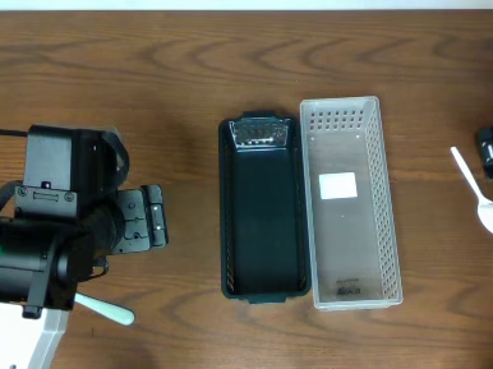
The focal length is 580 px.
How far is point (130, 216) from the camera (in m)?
0.59
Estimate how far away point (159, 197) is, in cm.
61.1
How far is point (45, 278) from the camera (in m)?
0.41
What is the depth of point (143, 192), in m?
0.58
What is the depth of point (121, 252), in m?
0.59
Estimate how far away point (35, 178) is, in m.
0.46
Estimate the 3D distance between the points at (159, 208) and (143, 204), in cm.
2.4
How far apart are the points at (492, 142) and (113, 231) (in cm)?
49.5
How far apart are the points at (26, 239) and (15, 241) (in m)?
0.007
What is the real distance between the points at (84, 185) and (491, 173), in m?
0.52
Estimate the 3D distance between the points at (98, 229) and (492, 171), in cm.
50.7
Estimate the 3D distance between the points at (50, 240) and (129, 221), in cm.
17.7
